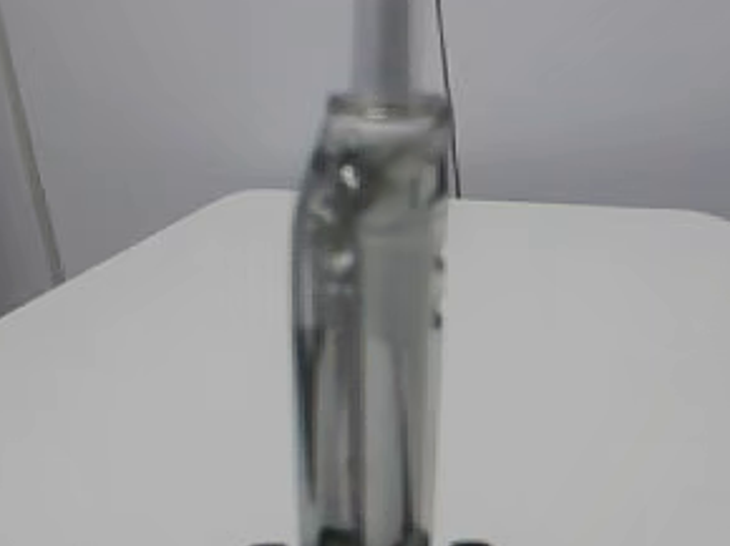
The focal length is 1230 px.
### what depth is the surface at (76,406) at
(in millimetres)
706 mm.

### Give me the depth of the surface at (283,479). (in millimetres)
591 mm.

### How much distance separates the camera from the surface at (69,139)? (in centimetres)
116.7 cm.

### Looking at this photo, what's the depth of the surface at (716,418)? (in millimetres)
584 mm.

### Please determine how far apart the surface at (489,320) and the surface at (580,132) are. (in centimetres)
22.8 cm.

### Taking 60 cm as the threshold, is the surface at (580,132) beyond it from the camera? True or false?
True.

